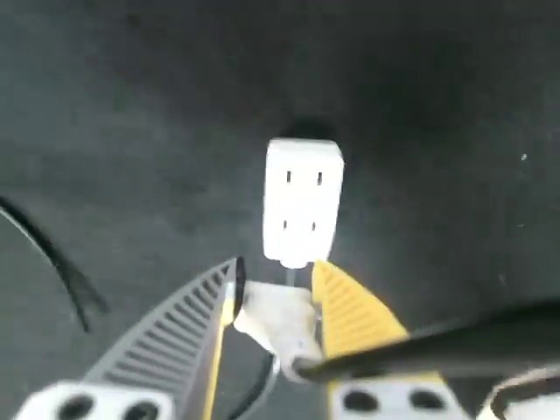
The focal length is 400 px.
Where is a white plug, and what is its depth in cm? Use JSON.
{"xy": [304, 168], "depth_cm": 15.2}
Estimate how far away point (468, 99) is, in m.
0.158
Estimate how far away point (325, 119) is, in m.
0.163
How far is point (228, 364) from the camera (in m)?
0.219
